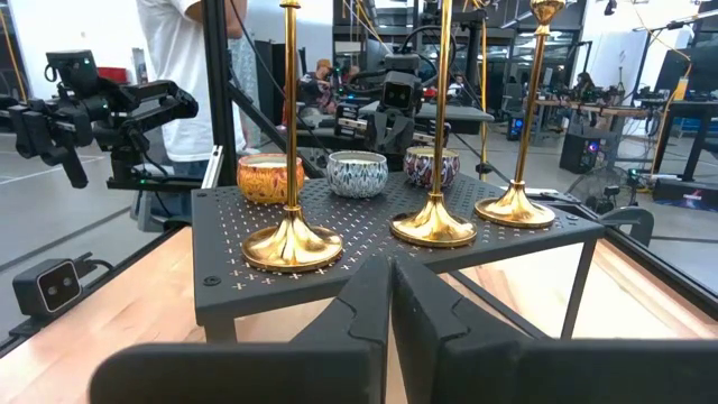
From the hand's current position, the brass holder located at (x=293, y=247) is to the left.
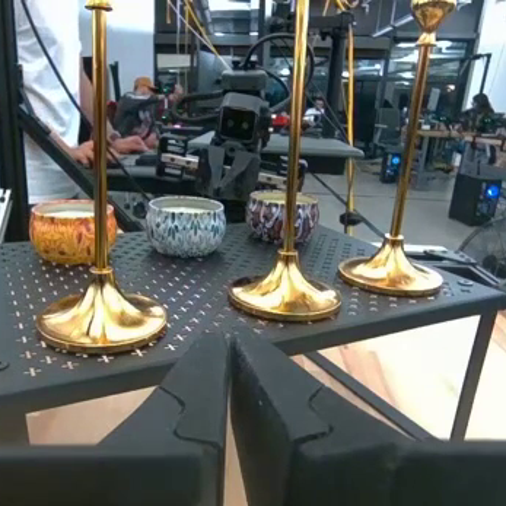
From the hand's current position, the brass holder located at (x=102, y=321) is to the left.
